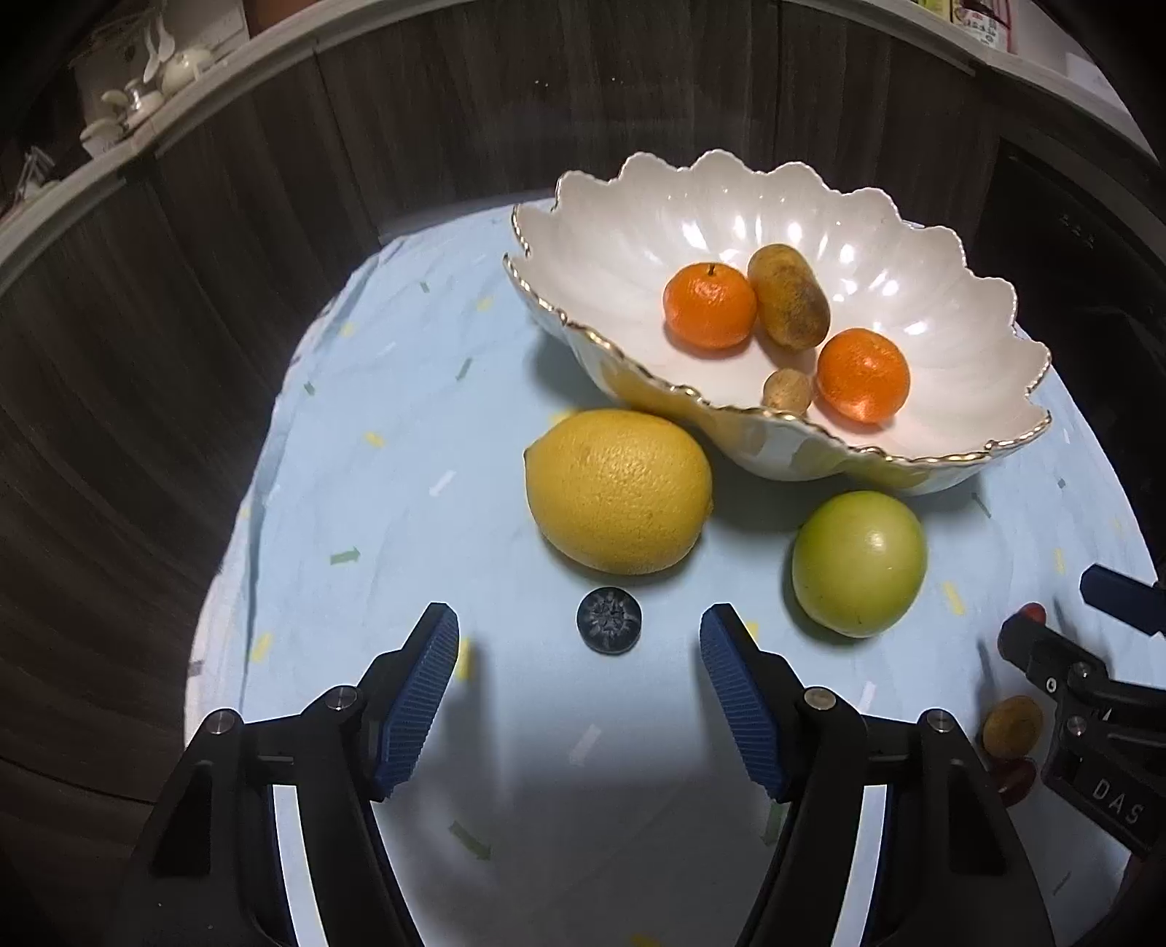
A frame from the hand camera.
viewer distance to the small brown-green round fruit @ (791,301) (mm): 166
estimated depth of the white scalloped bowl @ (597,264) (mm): 229
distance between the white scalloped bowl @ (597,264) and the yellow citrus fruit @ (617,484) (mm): 166
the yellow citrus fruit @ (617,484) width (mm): 56
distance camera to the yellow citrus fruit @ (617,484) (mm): 123
